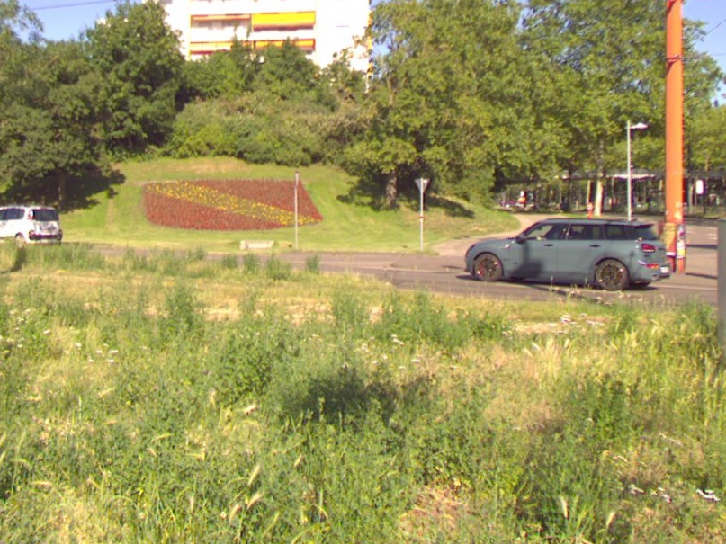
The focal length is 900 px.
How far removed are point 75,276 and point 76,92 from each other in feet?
86.0

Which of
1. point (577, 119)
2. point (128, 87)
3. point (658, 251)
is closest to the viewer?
point (658, 251)

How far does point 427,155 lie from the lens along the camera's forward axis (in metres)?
45.8

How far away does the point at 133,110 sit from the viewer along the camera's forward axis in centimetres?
5232

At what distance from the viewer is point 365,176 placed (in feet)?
174

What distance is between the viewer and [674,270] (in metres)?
19.0

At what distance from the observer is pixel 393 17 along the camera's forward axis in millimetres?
47879

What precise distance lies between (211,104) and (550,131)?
94.3 ft

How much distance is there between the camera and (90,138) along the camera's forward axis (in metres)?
52.8

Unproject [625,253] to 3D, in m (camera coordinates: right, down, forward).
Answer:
(5.17, -0.43, 19.48)

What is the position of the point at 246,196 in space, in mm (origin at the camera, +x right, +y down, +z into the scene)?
(-6254, -3961, 48262)

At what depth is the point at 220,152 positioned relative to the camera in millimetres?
53020

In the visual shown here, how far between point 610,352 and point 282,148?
1778 inches

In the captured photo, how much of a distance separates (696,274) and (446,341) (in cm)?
1164

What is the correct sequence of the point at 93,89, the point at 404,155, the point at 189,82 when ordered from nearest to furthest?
the point at 93,89 < the point at 404,155 < the point at 189,82

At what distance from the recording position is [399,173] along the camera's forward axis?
5341 cm

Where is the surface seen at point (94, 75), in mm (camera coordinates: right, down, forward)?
(-15209, -10819, 48868)

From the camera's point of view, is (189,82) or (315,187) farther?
(189,82)

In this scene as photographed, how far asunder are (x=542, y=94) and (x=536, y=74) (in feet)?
6.68

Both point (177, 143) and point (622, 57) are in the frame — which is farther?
point (622, 57)

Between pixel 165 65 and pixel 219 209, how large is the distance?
410 inches

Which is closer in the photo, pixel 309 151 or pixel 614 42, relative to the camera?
pixel 309 151

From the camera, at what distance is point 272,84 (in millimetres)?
62811
